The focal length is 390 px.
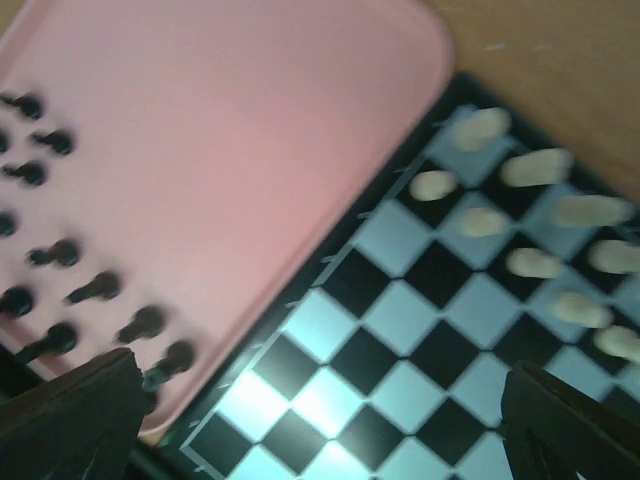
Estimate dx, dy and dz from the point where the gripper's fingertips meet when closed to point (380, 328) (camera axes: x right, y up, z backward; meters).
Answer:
(0.033, -0.016, -0.125)

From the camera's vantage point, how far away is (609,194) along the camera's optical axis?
0.207 metres

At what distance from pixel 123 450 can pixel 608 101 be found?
0.274 meters

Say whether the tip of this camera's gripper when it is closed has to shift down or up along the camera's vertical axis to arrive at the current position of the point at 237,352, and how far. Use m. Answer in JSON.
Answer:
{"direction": "down", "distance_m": 0.032}

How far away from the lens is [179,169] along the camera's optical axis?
0.779ft

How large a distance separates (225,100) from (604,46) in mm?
217

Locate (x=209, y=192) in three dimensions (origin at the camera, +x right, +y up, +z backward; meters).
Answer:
(-0.067, 0.028, -0.237)

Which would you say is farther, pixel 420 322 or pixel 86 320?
pixel 86 320

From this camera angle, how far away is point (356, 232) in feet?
0.718

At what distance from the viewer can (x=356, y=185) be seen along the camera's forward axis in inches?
8.86

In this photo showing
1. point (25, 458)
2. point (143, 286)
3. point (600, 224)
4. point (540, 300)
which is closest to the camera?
point (25, 458)

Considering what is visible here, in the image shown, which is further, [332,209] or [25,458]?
[332,209]

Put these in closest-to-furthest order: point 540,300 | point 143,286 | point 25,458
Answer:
point 25,458 < point 540,300 < point 143,286

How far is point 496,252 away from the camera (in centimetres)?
21.2

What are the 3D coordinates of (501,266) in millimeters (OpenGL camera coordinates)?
(98, -15, -212)

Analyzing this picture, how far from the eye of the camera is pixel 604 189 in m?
0.207

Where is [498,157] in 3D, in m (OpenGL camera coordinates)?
(0.096, 0.044, -0.209)

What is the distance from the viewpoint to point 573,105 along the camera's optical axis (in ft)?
0.721

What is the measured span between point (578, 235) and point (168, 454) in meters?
0.267

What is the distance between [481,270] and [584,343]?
0.069 metres

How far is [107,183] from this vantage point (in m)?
0.242

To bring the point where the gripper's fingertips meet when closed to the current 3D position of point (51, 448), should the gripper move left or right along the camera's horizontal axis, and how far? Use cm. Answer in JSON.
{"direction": "left", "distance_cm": 4.4}

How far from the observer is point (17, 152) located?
0.802ft

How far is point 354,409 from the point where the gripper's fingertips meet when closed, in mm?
144

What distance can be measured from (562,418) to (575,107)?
0.211 meters

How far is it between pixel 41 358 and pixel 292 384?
0.521 feet

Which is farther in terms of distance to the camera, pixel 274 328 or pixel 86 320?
pixel 86 320
